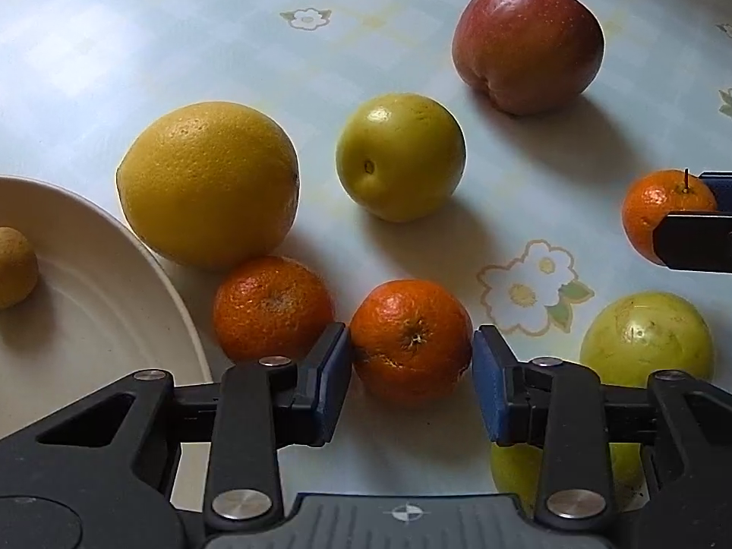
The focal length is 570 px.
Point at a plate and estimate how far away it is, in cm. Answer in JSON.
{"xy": [105, 313], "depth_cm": 17.1}
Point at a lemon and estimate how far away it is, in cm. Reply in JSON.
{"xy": [206, 184], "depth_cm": 16.3}
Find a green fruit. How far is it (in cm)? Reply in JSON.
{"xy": [400, 156], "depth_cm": 19.2}
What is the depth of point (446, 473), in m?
0.168
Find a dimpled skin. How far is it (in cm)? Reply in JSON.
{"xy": [526, 43], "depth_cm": 23.2}
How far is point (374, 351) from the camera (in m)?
0.161
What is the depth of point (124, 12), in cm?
27.5
